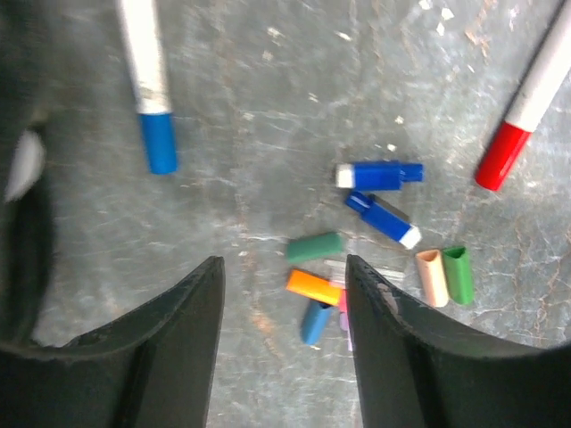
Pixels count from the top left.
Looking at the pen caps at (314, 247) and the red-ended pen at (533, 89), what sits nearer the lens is the red-ended pen.
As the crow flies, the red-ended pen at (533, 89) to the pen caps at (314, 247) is 12 cm.
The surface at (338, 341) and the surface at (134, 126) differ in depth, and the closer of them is the surface at (134, 126).
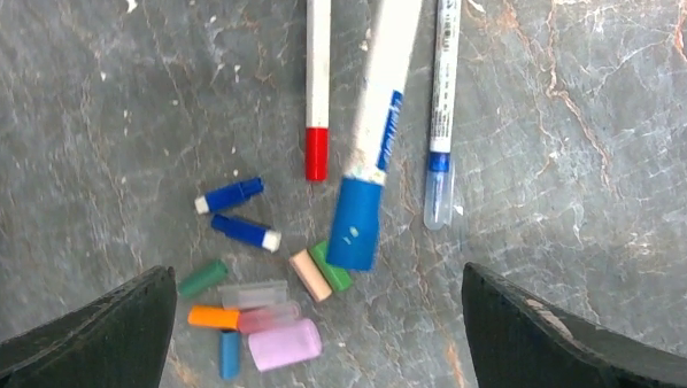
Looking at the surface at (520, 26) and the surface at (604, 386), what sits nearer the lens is the surface at (604, 386).
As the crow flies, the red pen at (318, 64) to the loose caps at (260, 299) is 14 cm.
